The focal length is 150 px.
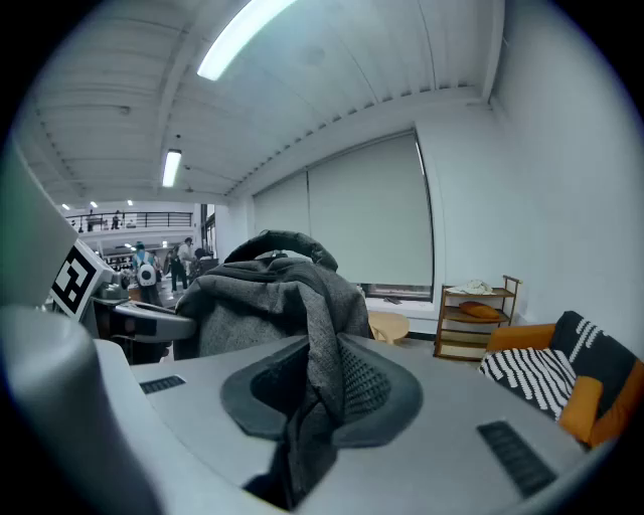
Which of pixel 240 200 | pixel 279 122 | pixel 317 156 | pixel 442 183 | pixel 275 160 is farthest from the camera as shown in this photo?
pixel 240 200

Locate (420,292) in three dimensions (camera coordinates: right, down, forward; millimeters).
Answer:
(1624, 549, 2264)

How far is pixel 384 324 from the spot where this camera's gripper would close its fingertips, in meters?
1.709

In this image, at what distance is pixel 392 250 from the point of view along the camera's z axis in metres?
2.254

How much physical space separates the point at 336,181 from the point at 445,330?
9.784 feet

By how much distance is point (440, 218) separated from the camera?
1.627 metres

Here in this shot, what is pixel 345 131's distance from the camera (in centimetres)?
211.1

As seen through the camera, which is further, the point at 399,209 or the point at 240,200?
the point at 240,200

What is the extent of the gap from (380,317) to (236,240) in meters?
4.654

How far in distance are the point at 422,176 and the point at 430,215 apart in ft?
2.014

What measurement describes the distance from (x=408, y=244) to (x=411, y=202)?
64.1cm

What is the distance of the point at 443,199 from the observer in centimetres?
157.9

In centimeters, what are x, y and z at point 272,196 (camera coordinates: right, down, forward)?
(-131.5, -165.0, 377.7)

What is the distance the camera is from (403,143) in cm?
196.6

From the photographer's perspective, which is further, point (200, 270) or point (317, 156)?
point (200, 270)

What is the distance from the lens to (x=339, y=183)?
267.9 centimetres

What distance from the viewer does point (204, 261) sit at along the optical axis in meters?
4.591

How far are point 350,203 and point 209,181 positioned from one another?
4.217 metres

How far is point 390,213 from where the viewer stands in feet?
7.291

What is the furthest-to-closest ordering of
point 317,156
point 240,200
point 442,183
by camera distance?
point 240,200 > point 317,156 > point 442,183

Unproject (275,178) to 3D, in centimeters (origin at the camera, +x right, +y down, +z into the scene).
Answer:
(-118.8, -204.7, 354.2)

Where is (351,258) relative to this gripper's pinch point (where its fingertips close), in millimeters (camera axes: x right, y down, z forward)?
(527, -72, 2558)

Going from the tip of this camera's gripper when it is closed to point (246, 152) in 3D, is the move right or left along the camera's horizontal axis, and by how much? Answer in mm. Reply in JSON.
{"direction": "left", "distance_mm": 1690}

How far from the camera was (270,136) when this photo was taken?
245.0 centimetres

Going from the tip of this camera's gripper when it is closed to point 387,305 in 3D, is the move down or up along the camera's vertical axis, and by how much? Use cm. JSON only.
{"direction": "down", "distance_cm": 66.7}

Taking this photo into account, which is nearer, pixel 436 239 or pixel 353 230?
pixel 436 239

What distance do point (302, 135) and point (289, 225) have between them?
1.959 meters
